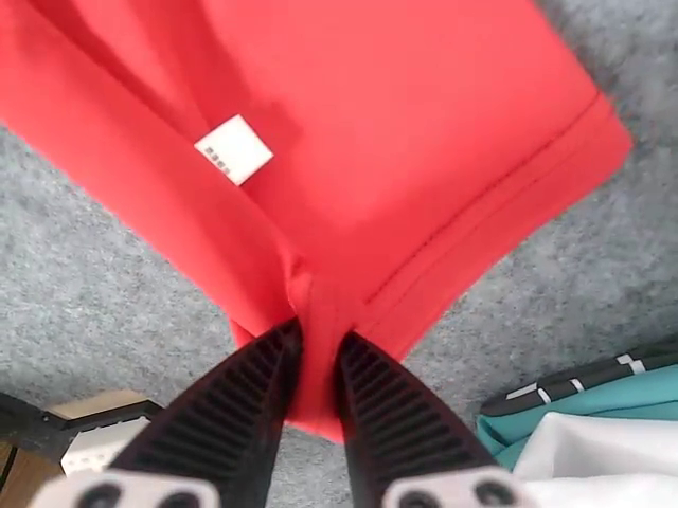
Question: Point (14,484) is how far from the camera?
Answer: Approximately 0.283 metres.

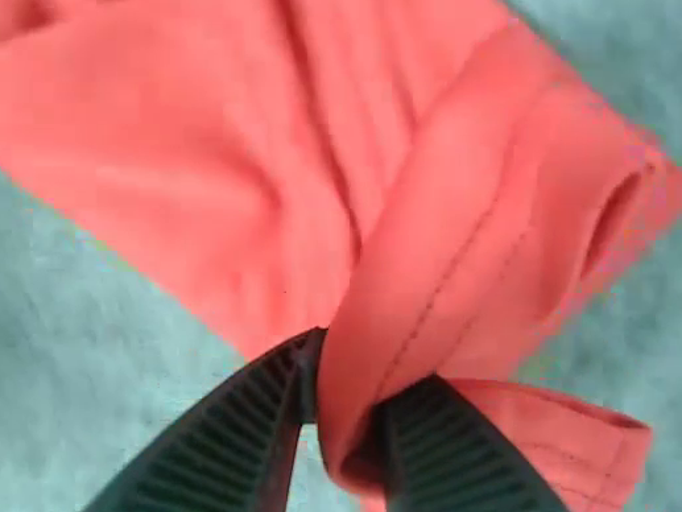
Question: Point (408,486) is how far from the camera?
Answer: Approximately 0.089 metres.

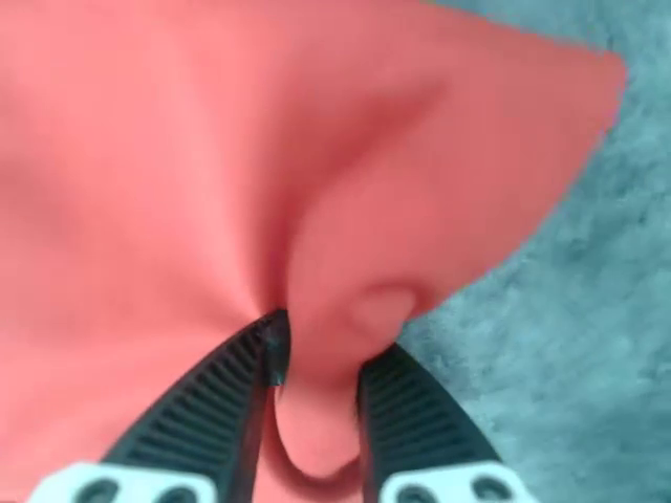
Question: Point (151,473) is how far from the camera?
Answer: Approximately 0.074 metres.

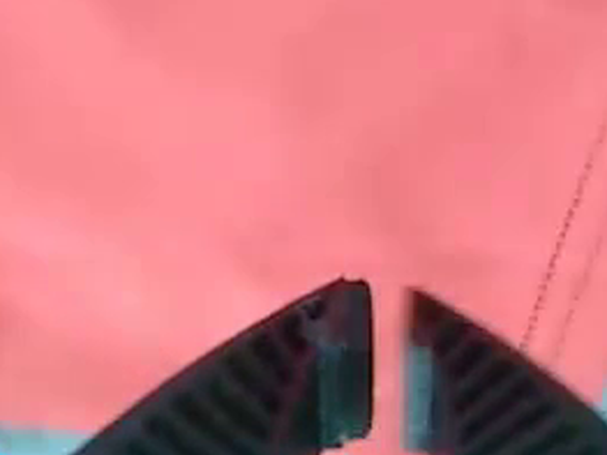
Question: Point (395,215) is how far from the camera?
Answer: Approximately 0.190 metres.

